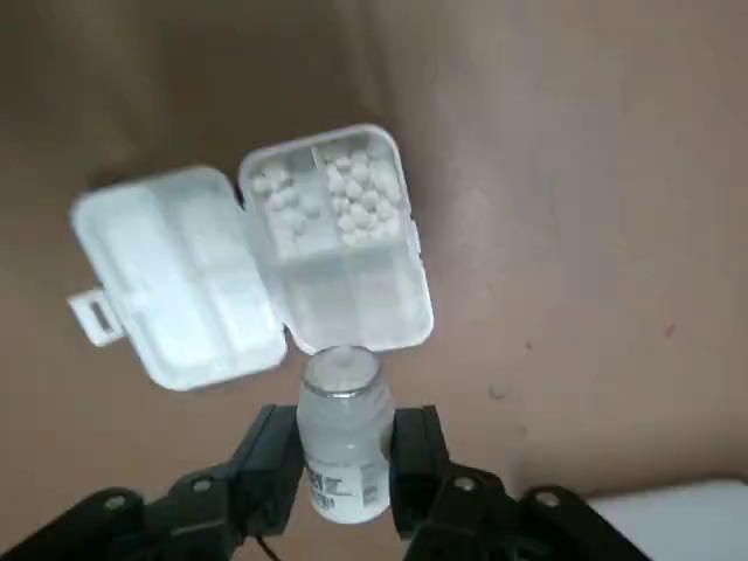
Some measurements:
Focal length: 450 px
Q: How much jaw opening does the open box located at 351,269 require, in millimeters? Leave out the unit.
A: 102
Q: How far off is the bottle located at 339,411 from whoever took this picture, in millimeters? Leave out the unit.
A: 121
